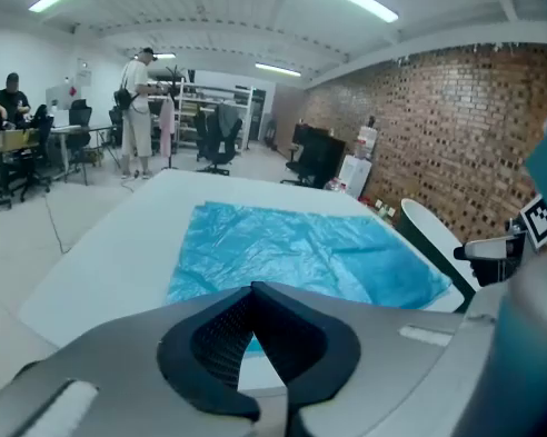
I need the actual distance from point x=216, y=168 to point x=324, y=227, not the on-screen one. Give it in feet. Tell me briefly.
It's about 8 ft.
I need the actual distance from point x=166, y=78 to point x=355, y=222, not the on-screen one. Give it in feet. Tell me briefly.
It's about 21 ft.
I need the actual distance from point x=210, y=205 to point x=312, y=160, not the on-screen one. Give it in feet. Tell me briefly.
It's about 8 ft.
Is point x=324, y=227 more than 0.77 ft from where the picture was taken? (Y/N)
Y
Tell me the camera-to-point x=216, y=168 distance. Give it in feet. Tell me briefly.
8 ft or so.
